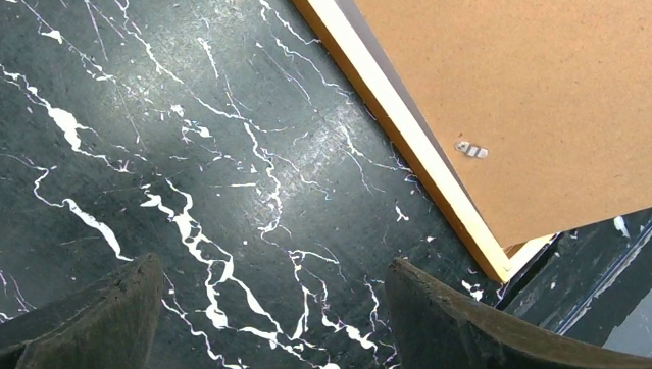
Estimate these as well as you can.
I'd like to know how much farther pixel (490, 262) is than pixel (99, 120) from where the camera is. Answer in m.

Around 0.100 metres.

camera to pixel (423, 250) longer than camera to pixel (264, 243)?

Yes.

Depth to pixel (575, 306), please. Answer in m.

Around 0.435 metres.

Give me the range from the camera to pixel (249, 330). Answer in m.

Around 0.316 metres.

